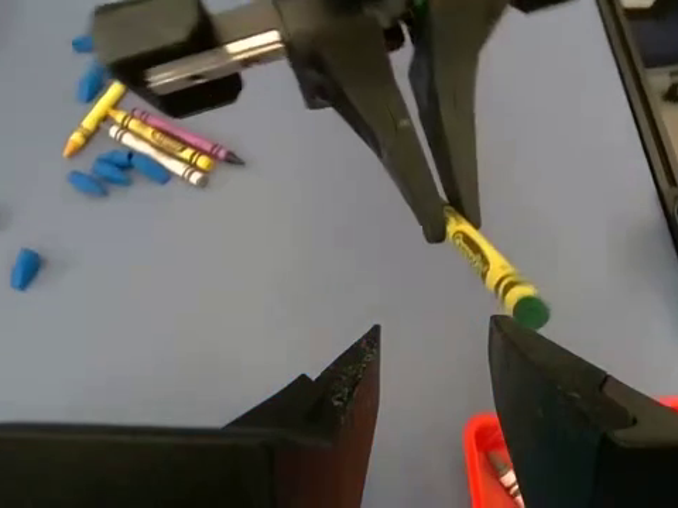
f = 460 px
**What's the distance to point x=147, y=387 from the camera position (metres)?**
Its depth is about 0.266 m.

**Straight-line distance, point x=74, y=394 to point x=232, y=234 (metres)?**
Estimated: 0.125 m.

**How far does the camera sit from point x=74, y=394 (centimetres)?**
26.7 cm from the camera.

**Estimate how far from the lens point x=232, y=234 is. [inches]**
About 11.9 in from the camera.

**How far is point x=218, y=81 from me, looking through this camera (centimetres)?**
Approximately 18.2 cm.

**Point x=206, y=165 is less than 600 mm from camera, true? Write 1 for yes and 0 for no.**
1

